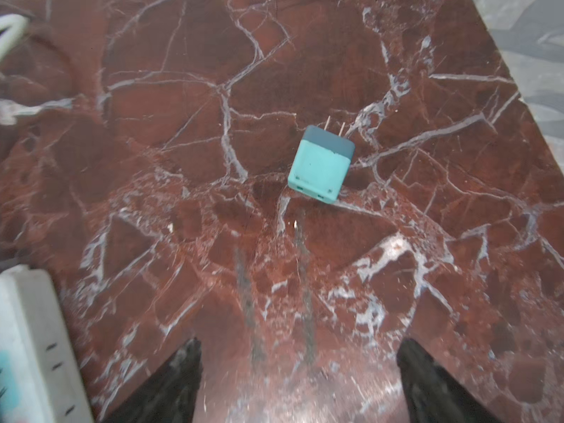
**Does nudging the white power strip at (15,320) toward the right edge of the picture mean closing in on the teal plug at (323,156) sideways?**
Yes.

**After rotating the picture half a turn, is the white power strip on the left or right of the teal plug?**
Right.

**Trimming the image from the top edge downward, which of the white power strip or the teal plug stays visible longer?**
The white power strip.

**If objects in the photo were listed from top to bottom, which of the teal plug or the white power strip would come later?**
The white power strip.

